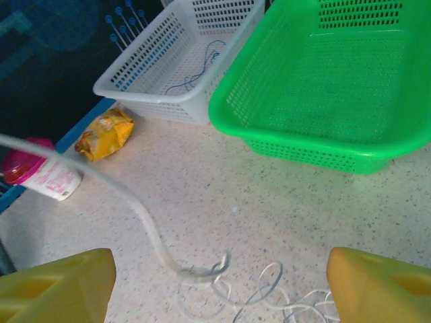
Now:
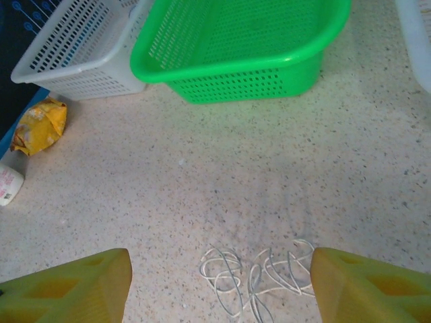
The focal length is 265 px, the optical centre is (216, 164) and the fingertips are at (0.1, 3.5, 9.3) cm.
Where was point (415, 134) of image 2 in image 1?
out of view
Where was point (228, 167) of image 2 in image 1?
[281, 229]
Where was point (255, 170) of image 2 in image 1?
[308, 241]
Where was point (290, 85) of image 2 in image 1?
[361, 167]
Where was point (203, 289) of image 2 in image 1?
out of view
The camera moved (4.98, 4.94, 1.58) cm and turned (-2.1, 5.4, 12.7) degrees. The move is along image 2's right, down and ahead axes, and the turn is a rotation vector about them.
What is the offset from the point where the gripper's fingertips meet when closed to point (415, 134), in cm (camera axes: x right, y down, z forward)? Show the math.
In image 1: out of view, so can't triangulate
Depth by eye ≈ 25.9 cm
Right of the camera ≈ 19.7 cm
Down from the camera ≈ -2.9 cm
From the fingertips = (right, down, depth) − fingertips = (19.7, -2.9, 25.9) − (0.1, 3.5, 9.3) = (19.6, -6.4, 16.6) cm
Would closing now pinch that exact spot? no
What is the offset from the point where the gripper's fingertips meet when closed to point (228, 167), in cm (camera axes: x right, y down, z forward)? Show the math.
In image 1: (281, 229)
Lens distortion: small
With the camera's turn undone = (281, 229) rotated by (2.1, -5.4, -12.7) degrees = (266, 205)
Shift in x = 266 − 228 = 38 px
Pixels from centre = 266 − 216 = 50 px
Depth = (focal length × move right − pixels from centre × move ahead) / shift = (265 × 4.98 − 50 × 1.58) / 38 = (1319.7 − 79) / 38 = 1240.7 / 38 = 32.6 cm
Right of the camera = (x − centre x) × depth / focal length = (228 − 216) × 32.6 / 265 = 1.5 cm
Down from the camera = (y − centre y) × depth / focal length = (167 − 164) × 32.6 / 265 = 0.4 cm
From the fingertips = (right, down, depth) − fingertips = (1.5, 0.4, 32.6) − (0.1, 3.5, 9.3) = (1.4, -3.1, 23.3) cm
Would closing now pinch that exact spot? no
